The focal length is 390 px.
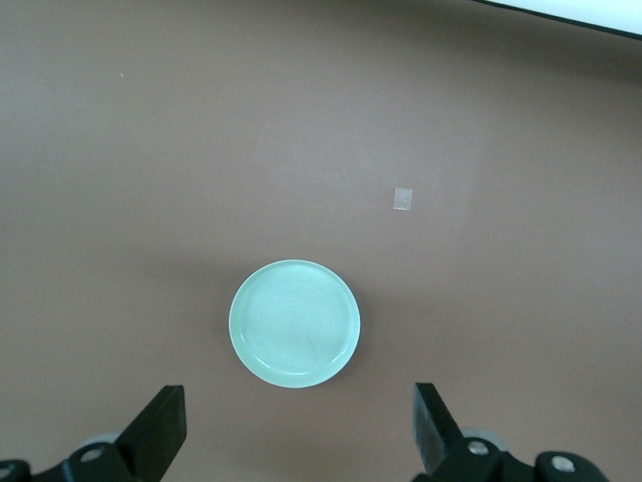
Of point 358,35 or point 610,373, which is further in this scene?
point 610,373

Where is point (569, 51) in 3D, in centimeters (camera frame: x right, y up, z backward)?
(33.4, 26.4, -52.5)

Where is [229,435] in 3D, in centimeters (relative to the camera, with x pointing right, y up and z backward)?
(-14.1, -28.3, -57.6)

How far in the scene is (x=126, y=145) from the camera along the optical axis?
0.538 meters

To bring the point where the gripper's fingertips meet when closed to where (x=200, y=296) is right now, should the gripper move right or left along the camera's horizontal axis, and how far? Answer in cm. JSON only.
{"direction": "left", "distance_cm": 16.8}

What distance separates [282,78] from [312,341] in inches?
14.58

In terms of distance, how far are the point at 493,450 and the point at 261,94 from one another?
0.518 meters

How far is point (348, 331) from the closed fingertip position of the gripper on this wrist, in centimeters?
40.1

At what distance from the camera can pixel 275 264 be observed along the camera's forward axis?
1.798ft

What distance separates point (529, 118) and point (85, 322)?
0.693 m

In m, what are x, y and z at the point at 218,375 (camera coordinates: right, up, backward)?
(-0.155, -0.190, -0.568)

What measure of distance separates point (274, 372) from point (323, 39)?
46.9cm

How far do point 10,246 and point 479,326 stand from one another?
684 millimetres

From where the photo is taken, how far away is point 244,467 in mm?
580

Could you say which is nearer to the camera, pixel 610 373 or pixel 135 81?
pixel 135 81

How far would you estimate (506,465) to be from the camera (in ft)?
0.324

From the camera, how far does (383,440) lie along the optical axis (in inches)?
22.69

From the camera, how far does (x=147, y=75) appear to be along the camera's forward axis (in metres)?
0.529

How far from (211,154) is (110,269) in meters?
0.220

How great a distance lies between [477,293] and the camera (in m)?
0.555

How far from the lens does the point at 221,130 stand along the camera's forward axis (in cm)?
53.5

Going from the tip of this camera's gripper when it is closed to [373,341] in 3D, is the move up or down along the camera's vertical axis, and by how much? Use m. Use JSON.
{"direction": "down", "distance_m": 0.077}

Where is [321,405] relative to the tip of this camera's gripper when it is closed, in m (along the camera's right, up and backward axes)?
(0.006, -0.173, -0.408)

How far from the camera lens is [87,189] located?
543 millimetres
